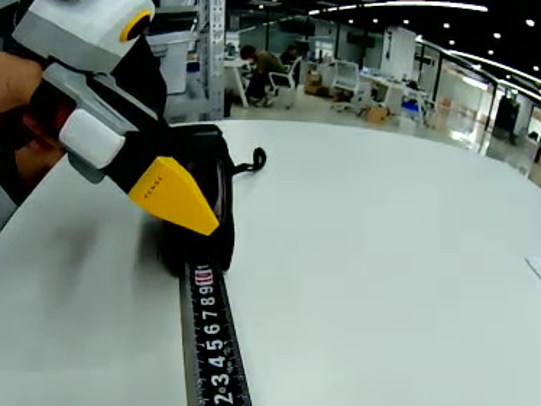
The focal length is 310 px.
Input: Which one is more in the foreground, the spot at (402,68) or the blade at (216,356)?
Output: The blade at (216,356)
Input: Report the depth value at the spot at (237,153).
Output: 0.393 m
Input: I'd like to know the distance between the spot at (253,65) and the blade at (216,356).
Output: 3.875 m
